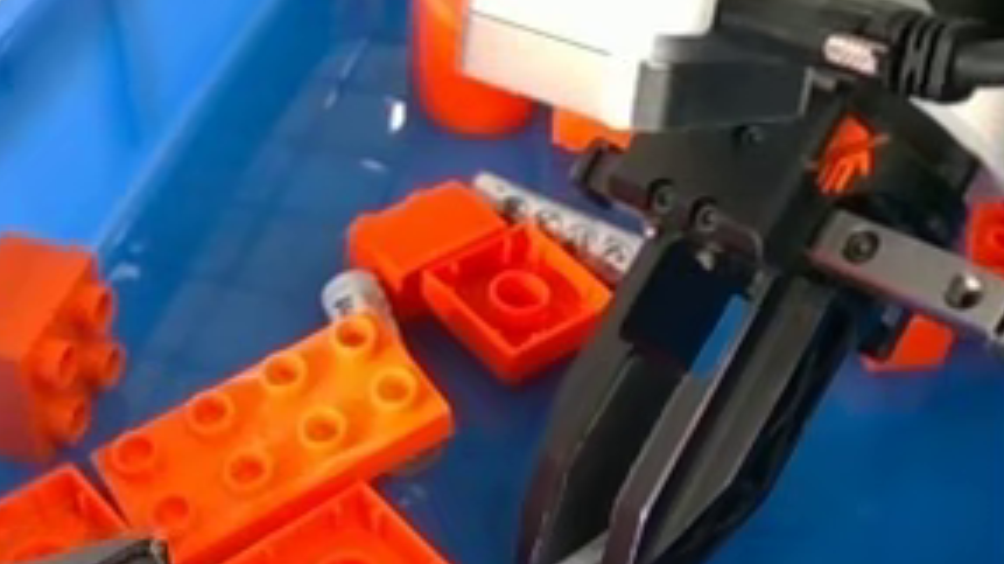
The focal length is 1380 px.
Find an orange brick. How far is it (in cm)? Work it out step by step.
Pixel: (334, 408)
Opposite edges: (131, 519), (415, 368)
Span in pixels = √((415 - 131)² + (519 - 368)²) = 322 px
True span ≈ 5.7 cm
Depth = focal length × true span / span in pixels = 1380 × 5.7 / 322 = 24.4 cm
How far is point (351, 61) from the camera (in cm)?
35.0
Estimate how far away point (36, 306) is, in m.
0.238
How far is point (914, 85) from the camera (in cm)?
19.0
